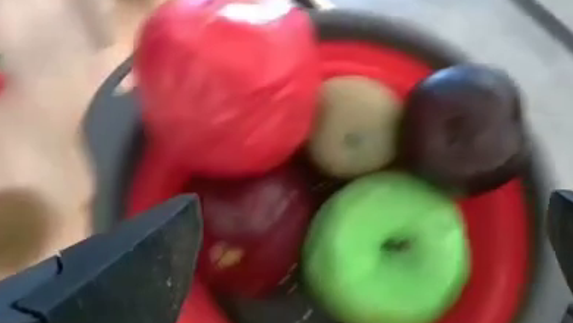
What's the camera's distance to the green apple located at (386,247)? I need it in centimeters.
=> 20.5 cm
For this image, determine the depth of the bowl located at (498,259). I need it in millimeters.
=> 211 mm
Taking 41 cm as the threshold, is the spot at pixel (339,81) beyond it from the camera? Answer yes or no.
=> No
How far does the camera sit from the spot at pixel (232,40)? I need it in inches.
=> 6.8 in
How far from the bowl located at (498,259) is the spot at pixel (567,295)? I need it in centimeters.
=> 3.7 cm
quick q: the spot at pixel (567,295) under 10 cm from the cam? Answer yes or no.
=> No
